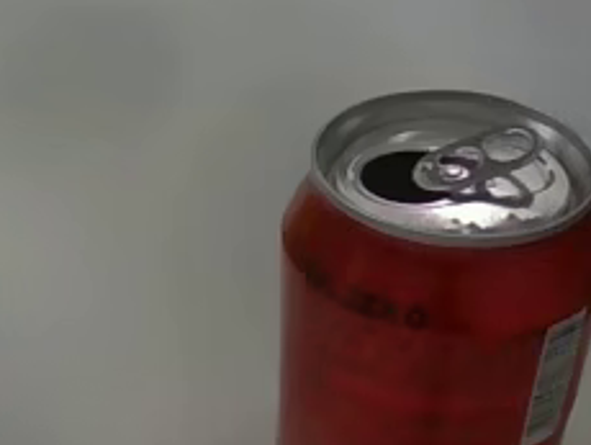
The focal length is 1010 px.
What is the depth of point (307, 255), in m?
0.20
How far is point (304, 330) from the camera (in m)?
0.20
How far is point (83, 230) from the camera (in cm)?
39.6
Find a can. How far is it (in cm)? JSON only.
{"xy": [443, 299], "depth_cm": 18.3}
